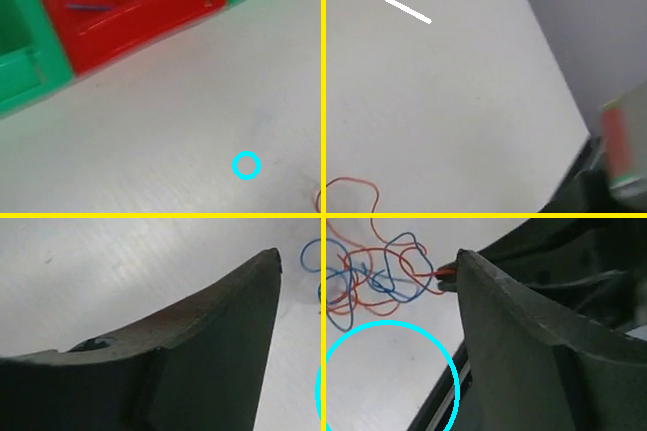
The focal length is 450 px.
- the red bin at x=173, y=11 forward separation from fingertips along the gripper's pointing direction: 20.7 cm.
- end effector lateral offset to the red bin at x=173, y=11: 13.0 cm to the left.
